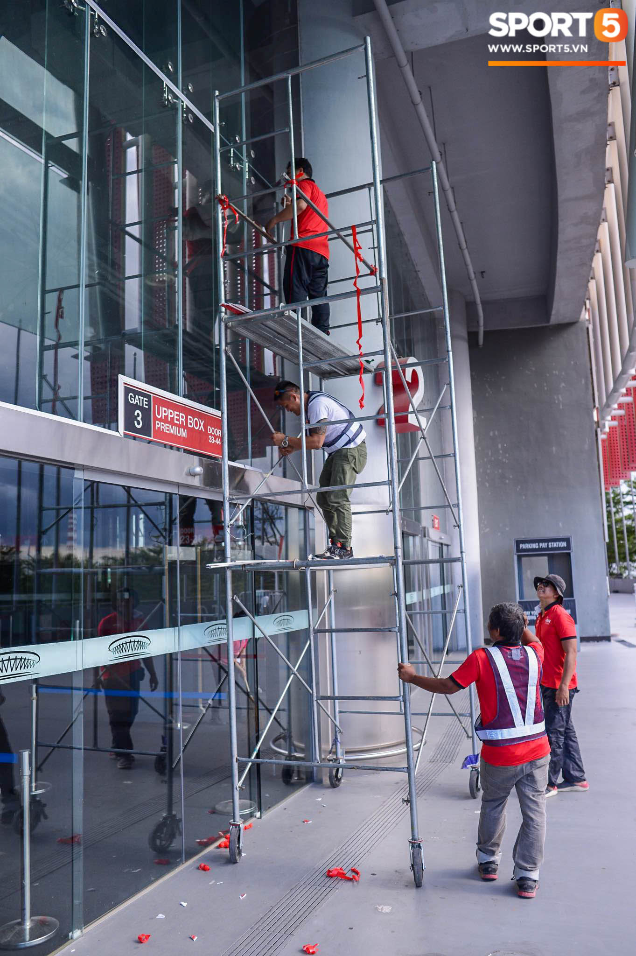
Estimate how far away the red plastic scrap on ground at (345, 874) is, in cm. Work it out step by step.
Opposite edges: (326, 871), (360, 875)
Actual size ≈ 22.9 cm
Apparent size = √((360 − 326)² + (875 − 871)²) = 34 px
Focal length ≈ 740 px
Depth = focal length × actual size / apparent size = 740 × 22.9 / 34 = 498.4 cm
